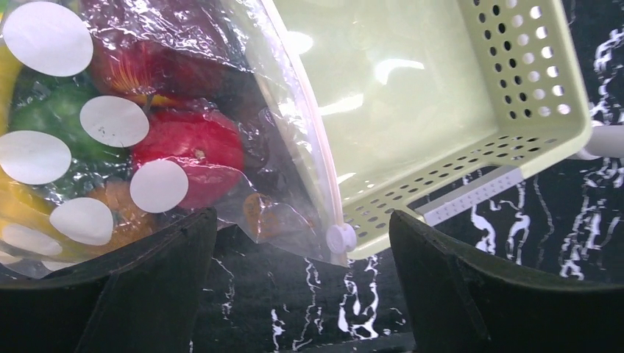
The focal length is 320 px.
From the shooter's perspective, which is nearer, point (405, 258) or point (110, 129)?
point (405, 258)

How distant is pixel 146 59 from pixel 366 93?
0.19 meters

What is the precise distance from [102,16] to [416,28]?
0.812ft

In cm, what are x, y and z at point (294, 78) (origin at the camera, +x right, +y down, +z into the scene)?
(-0.6, -5.3, 16.8)

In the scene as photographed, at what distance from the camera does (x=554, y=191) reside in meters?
0.32

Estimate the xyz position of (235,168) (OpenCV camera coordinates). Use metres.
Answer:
(-0.042, -0.007, 0.188)

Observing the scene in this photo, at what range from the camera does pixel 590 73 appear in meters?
0.31

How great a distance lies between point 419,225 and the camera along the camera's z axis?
0.12 meters

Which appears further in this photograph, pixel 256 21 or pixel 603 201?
pixel 603 201

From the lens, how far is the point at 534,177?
319mm

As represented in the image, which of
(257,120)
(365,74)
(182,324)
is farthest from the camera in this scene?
(365,74)

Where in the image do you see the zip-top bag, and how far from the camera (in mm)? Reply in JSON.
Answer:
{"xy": [147, 110], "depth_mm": 158}

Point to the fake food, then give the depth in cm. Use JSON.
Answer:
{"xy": [191, 151], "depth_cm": 17.7}

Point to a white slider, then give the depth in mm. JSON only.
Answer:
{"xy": [341, 237], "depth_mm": 166}

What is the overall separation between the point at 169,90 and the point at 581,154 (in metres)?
0.32

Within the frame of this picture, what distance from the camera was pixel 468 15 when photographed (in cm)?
28.1

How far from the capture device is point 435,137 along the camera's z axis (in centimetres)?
29.8

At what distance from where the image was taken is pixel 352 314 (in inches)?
12.20

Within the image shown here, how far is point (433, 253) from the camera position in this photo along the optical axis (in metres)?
0.10

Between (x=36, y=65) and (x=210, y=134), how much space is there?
0.08 m
